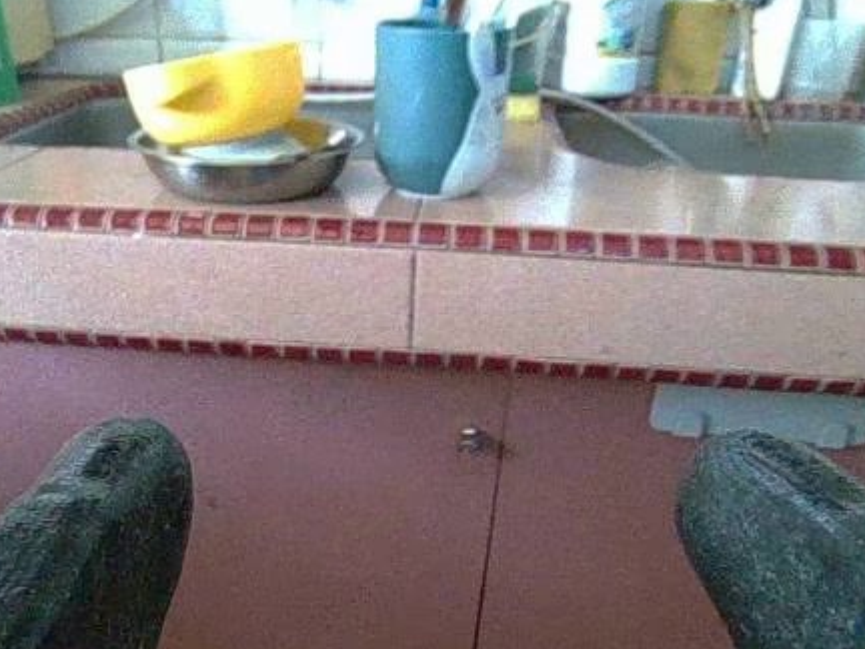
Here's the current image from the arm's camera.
Prompt: Taking the camera as the origin, where is the blue mug? Express it as x, y, z in millimeters along x right, y down, z forward.
Response: (32, -186, 442)

